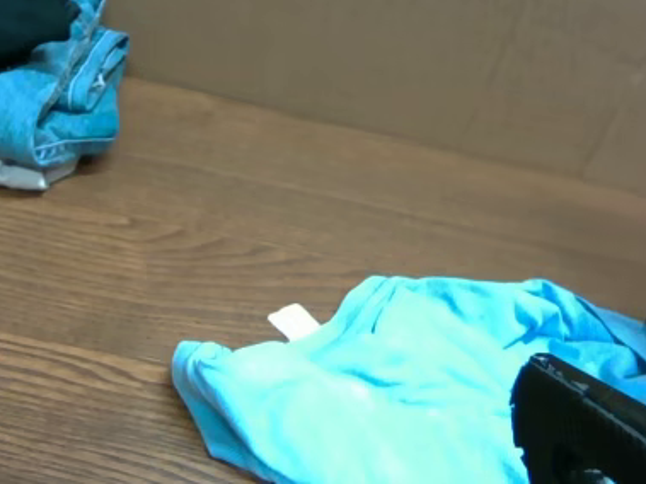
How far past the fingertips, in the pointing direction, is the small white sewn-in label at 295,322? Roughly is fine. 20 cm
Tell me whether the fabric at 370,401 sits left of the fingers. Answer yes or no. No
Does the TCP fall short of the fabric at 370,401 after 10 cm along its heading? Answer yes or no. Yes
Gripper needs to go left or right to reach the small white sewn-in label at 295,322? Right
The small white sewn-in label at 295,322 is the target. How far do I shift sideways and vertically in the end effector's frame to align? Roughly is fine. Right: 2 cm, down: 16 cm
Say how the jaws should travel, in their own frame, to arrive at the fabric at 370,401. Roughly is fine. Right: 6 cm, down: 16 cm, forward: 14 cm
